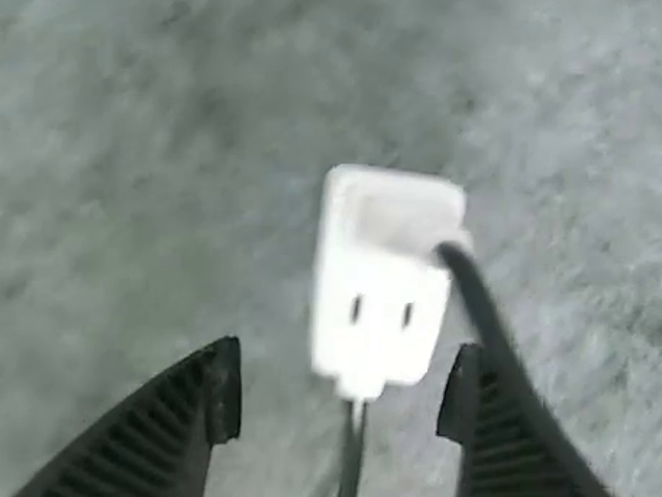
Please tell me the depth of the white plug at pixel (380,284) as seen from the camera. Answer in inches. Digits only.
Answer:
5.8
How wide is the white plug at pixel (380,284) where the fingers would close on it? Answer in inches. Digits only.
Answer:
1.2
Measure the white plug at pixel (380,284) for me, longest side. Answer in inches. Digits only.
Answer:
2.2
